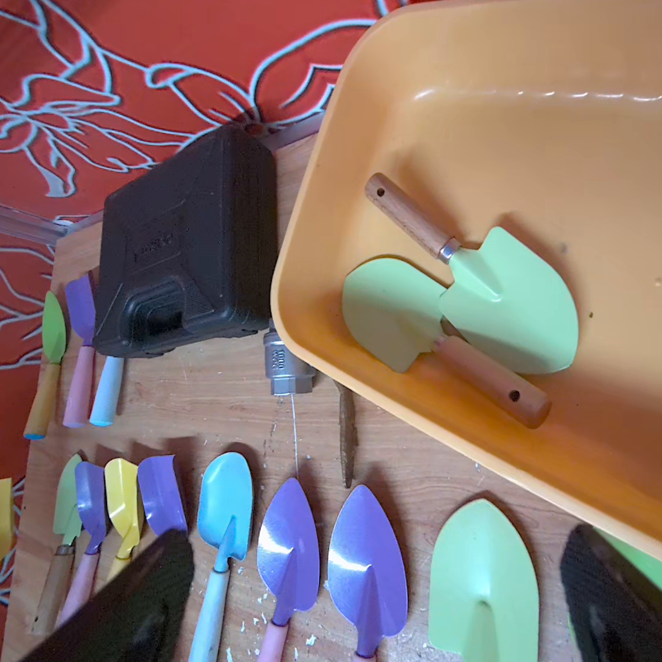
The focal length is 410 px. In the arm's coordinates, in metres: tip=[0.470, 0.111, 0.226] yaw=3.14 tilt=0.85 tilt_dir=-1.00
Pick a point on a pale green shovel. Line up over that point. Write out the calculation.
Pale green shovel: pixel (485, 594)
Going straight down, the gripper lands at: (516, 479)
Error right in the picture ≈ -0.042 m
Error up in the picture ≈ -0.079 m
Picture right, in the arm's axes = (cos(yaw), sin(yaw)) = (cos(3.14), sin(3.14)) = (-1.000, 0.002)
Picture up, in the arm's axes = (-sin(yaw), cos(yaw)) = (-0.002, -1.000)
Move = error right * picture right + error up * picture up = -0.042 * (-1.000, 0.002) + (-0.079) * (-0.002, -1.000) = (0.042, 0.079) m
New position = tip + move = (0.470, 0.111) + (0.042, 0.079) = (0.512, 0.190) m
Length of the move = sqrt(0.042^2 + 0.079^2) = 0.089 m
Lined up already (within 0.02 m)? 0.089 >= 0.02, so no
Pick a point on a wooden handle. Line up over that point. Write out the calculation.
Wooden handle: pixel (517, 396)
Going straight down, the gripper lands at: (516, 479)
Error right in the picture ≈ -0.007 m
Error up in the picture ≈ 0.040 m
Picture right, in the arm's axes = (cos(yaw), sin(yaw)) = (cos(3.14), sin(3.14)) = (-1.000, 0.002)
Picture up, in the arm's axes = (-sin(yaw), cos(yaw)) = (-0.002, -1.000)
Move = error right * picture right + error up * picture up = -0.007 * (-1.000, 0.002) + 0.040 * (-0.002, -1.000) = (0.007, -0.040) m
New position = tip + move = (0.470, 0.111) + (0.007, -0.040) = (0.477, 0.071) m
Length of the move = sqrt(0.007^2 + (-0.040)^2) = 0.041 m
Lined up already (within 0.02 m)? 0.041 >= 0.02, so no
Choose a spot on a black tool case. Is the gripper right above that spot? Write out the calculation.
Black tool case: pixel (192, 220)
Going straight down, the gripper lands at: (516, 479)
Error right in the picture ≈ -0.295 m
Error up in the picture ≈ 0.201 m
Picture right, in the arm's axes = (cos(yaw), sin(yaw)) = (cos(3.14), sin(3.14)) = (-1.000, 0.002)
Picture up, in the arm's axes = (-sin(yaw), cos(yaw)) = (-0.002, -1.000)
Move = error right * picture right + error up * picture up = -0.295 * (-1.000, 0.002) + 0.201 * (-0.002, -1.000) = (0.295, -0.202) m
New position = tip + move = (0.470, 0.111) + (0.295, -0.202) = (0.765, -0.091) m
Length of the move = sqrt(0.295^2 + (-0.202)^2) = 0.358 m
Lined up (within 0.02 m)? 0.358 >= 0.02, so no
